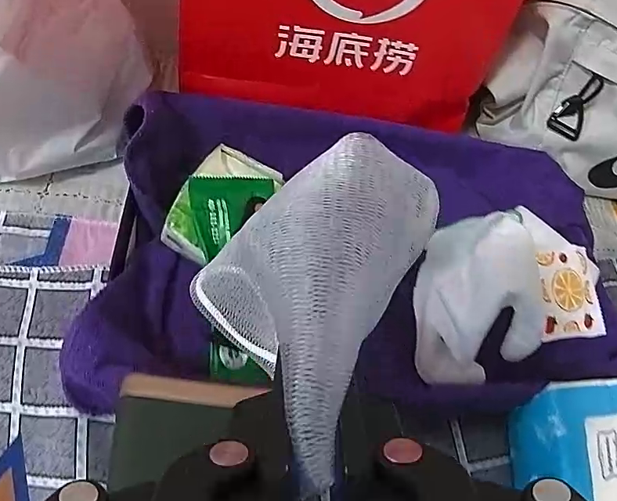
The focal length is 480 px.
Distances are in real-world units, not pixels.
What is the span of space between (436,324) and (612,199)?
0.310m

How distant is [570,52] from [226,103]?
0.909 ft

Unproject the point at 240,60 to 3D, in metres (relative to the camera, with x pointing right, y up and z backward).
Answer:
(-0.046, 0.129, -0.310)

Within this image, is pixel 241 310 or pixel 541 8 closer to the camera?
pixel 241 310

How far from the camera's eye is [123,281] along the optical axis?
244 mm

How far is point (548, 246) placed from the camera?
292 mm

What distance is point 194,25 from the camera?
28.4 centimetres

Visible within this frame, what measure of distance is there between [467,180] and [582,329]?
153 mm

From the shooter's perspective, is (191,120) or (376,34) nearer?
(376,34)

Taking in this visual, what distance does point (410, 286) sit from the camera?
31.3cm

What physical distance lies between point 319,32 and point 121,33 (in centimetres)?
13.0

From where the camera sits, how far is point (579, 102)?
347 mm

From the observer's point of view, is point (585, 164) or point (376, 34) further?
point (585, 164)

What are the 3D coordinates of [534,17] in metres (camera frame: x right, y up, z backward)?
(0.182, 0.185, -0.323)

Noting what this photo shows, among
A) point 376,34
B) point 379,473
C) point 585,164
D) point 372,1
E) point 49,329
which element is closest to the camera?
point 379,473

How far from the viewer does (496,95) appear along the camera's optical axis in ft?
1.193

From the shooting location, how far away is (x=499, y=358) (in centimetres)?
28.3

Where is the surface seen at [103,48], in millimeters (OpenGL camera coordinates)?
(-127, 124, -261)

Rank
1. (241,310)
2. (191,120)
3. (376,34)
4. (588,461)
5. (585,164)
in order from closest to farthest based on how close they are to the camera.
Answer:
(241,310) < (588,461) < (376,34) < (191,120) < (585,164)

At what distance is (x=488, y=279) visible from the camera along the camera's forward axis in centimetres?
24.0

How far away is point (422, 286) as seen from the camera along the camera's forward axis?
0.283m

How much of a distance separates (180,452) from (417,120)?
29.2 cm

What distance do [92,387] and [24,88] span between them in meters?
0.162
